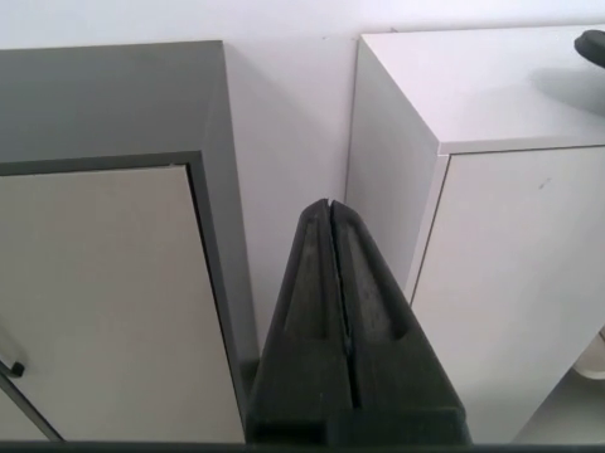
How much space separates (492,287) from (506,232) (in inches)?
2.88

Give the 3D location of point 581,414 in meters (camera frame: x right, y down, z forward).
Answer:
(0.509, 0.344, 0.757)

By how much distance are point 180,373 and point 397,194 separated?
0.296m

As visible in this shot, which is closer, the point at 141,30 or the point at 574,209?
the point at 574,209

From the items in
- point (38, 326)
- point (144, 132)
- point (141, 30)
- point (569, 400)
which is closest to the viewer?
point (144, 132)

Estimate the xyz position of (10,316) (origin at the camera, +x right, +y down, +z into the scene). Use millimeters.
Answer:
(-264, 82, 370)

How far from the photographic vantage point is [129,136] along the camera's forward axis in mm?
292

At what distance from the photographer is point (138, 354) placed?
0.418m

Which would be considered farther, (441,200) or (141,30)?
(141,30)

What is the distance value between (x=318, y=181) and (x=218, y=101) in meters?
0.263

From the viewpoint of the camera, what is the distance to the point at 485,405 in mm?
582

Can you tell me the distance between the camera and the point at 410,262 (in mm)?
359

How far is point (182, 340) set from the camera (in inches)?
15.97

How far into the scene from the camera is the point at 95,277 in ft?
1.117

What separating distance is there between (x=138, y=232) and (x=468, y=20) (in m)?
0.450

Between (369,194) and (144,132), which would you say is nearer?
(144,132)

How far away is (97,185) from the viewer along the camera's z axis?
0.926ft

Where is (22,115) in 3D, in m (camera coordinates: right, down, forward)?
(-0.222, -0.088, 0.327)

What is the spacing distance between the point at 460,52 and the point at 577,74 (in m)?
0.111

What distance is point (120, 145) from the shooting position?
0.283m

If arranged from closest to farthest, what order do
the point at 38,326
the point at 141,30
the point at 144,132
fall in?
1. the point at 144,132
2. the point at 38,326
3. the point at 141,30

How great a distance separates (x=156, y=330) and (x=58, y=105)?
215 mm

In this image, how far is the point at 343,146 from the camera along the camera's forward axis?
0.593 metres
